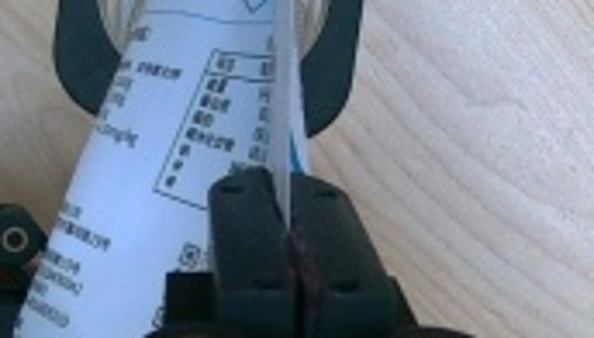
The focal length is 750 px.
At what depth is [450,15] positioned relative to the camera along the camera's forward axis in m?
0.274

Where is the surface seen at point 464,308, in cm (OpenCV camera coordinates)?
(5.8, 5.0, 27.3)

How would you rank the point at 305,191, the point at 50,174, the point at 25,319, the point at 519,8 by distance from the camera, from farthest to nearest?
the point at 519,8, the point at 50,174, the point at 25,319, the point at 305,191

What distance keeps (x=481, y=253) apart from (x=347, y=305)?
205 mm

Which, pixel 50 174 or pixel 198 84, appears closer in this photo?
pixel 198 84

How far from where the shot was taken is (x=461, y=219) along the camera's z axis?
0.896 feet

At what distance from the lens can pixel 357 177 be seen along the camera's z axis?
269mm

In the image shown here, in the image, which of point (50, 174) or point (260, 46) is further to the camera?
point (50, 174)

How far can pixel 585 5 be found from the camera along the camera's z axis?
279mm

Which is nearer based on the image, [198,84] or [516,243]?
[198,84]

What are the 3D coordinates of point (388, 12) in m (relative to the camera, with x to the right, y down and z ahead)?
(0.031, -0.055, 0.271)

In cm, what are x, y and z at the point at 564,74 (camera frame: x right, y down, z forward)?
(9.3, -3.3, 27.8)

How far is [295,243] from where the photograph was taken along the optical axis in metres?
0.092

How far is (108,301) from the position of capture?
0.121m

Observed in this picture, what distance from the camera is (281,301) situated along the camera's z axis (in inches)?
3.11

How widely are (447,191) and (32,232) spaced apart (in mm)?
167

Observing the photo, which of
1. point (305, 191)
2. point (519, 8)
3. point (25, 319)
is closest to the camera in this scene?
point (305, 191)

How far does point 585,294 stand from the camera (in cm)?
27.8

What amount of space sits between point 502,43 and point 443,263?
0.264 feet

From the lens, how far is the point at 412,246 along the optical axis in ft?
0.889

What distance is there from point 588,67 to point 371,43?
7.7cm

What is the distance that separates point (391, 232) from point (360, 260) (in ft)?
0.611
